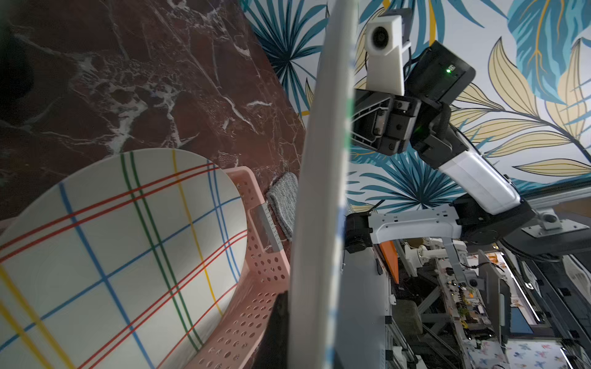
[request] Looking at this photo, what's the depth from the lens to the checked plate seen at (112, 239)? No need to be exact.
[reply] approximately 19 cm
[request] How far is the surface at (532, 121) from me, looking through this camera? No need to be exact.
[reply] approximately 58 cm
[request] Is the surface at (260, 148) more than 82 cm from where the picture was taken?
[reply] no
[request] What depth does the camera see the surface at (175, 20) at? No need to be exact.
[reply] approximately 42 cm
